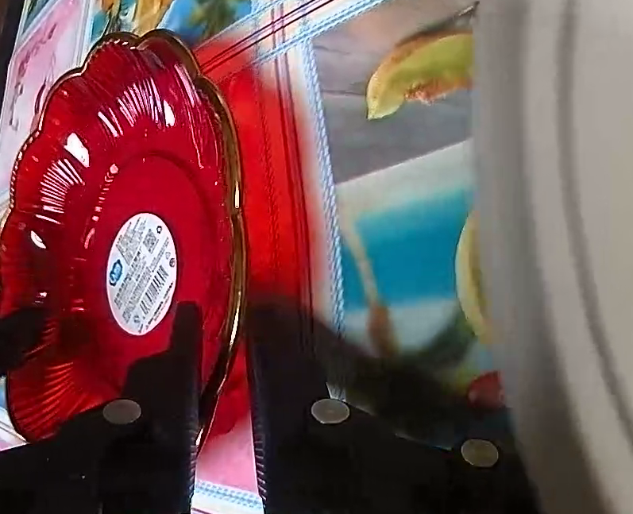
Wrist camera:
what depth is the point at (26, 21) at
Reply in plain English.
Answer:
The estimated depth of the point at (26, 21) from the camera is 315 mm.
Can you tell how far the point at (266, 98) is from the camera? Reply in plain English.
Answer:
The distance between the lens and the point at (266, 98) is 134 mm.
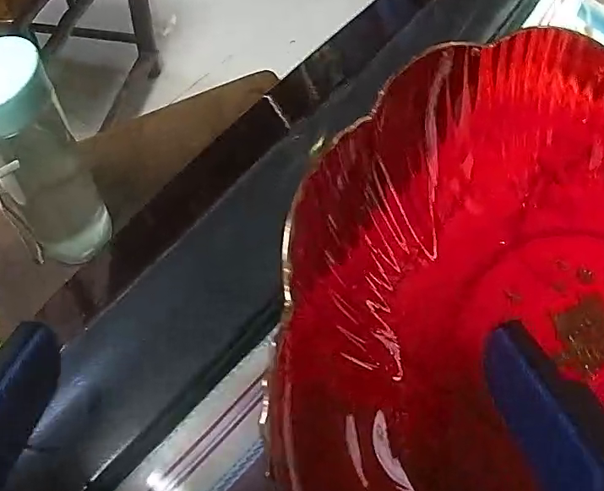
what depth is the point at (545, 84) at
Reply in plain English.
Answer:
The estimated depth of the point at (545, 84) from the camera is 156 mm.
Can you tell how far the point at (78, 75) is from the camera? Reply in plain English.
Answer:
The distance between the lens and the point at (78, 75) is 1056 mm.
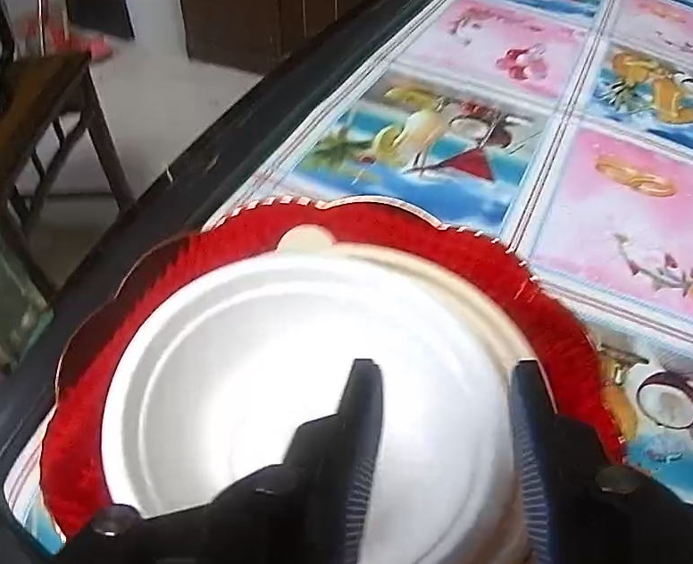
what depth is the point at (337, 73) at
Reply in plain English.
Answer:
The estimated depth of the point at (337, 73) from the camera is 363 mm.
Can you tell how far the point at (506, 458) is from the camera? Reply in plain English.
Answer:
The distance between the lens and the point at (506, 458) is 148 mm.
